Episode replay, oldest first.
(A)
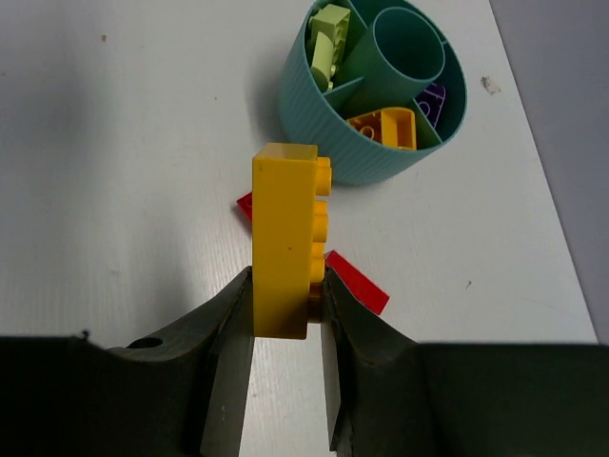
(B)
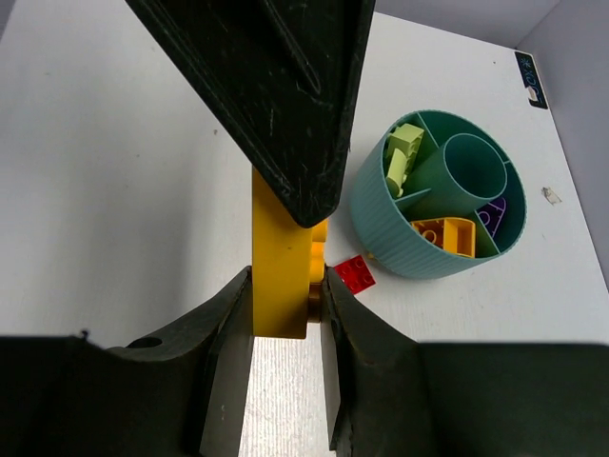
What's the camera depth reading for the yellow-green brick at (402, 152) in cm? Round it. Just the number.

32

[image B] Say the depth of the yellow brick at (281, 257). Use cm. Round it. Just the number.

12

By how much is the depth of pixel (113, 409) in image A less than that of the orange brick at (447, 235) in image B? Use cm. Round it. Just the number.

26

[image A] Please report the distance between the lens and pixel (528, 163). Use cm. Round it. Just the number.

46

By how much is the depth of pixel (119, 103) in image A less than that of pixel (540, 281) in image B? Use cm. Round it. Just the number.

13

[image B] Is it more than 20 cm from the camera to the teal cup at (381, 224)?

Yep.

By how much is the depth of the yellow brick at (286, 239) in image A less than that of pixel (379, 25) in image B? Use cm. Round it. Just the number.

40

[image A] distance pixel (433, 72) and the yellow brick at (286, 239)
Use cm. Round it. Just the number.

23

